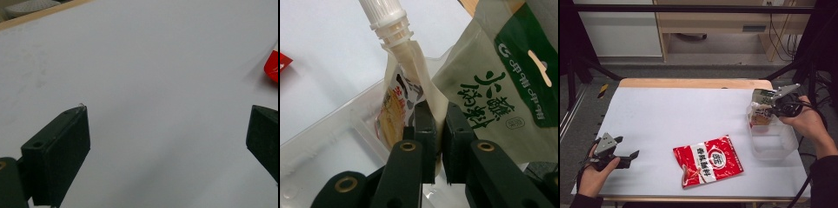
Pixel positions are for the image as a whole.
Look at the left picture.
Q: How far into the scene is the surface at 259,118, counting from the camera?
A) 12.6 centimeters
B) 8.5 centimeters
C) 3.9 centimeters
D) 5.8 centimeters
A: B
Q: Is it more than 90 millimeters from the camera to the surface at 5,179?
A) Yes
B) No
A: B
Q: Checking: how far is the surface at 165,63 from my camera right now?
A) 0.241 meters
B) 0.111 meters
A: A
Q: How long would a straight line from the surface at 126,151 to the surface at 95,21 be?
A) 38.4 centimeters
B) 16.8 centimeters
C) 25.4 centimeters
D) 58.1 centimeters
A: C
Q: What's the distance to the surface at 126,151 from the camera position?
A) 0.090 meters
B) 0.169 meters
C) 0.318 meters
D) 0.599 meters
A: B
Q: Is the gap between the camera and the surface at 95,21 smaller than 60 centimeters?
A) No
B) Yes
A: B
